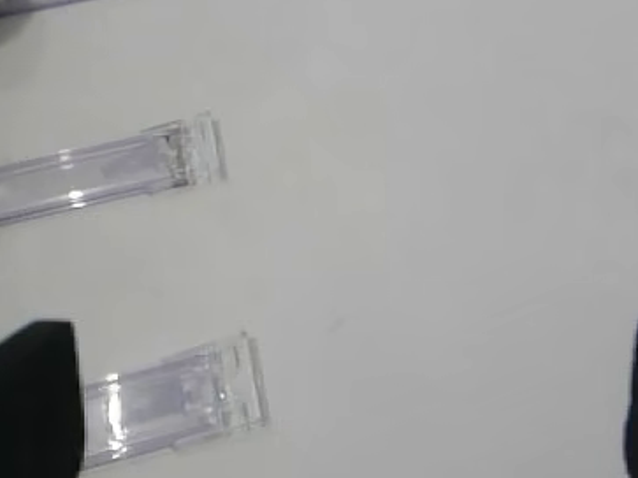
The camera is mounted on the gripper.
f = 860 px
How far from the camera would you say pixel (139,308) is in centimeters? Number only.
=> 37.6
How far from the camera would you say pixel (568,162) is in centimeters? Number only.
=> 38.7
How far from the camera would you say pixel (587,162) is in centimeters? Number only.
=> 38.6
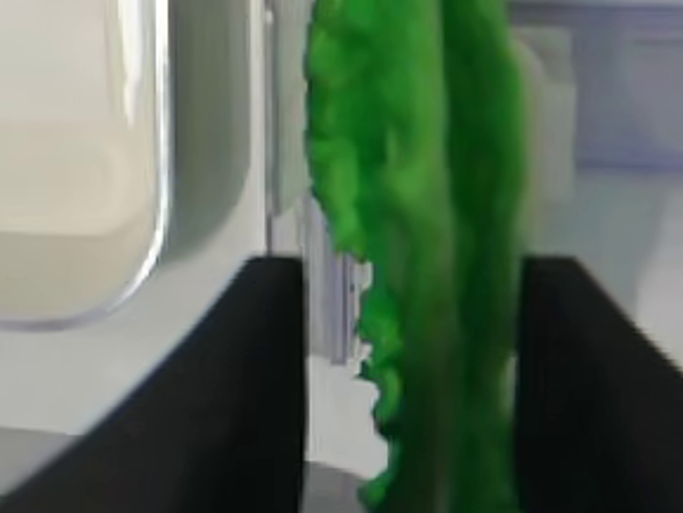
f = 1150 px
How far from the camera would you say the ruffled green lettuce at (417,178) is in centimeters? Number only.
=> 10.6
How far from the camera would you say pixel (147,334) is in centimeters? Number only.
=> 26.1
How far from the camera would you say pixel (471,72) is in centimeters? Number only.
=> 12.4
